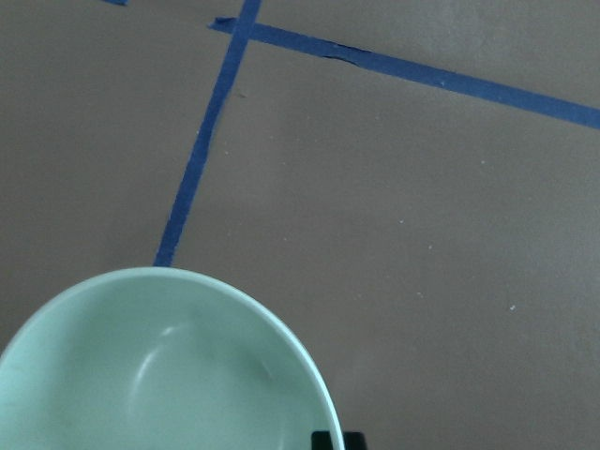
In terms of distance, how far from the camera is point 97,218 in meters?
0.238

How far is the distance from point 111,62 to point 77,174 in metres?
0.067

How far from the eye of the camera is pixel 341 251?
0.732 feet

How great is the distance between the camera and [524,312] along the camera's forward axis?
212mm

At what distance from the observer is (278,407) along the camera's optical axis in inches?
7.61

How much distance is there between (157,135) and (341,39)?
11.4 cm

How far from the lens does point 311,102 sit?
0.233 meters

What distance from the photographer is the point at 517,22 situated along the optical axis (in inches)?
8.98

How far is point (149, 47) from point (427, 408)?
244 mm

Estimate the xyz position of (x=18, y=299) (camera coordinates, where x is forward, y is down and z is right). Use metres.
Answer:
(0.237, 0.042, -0.155)

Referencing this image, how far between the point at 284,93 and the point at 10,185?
164 mm

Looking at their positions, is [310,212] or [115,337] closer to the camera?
[115,337]

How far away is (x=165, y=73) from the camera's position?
0.244 m

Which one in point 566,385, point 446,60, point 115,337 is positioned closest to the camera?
point 115,337

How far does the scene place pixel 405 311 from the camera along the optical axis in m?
0.217

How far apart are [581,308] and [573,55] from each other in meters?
0.129

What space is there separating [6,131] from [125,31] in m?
0.090

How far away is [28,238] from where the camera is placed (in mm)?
241

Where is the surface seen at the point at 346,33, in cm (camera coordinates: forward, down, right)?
(23.6, -10.4, 2.5)

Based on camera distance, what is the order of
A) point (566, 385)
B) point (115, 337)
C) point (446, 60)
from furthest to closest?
1. point (446, 60)
2. point (566, 385)
3. point (115, 337)

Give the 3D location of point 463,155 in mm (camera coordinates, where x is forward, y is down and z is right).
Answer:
(223, -35, 84)

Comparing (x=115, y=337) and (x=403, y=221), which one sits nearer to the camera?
(x=115, y=337)
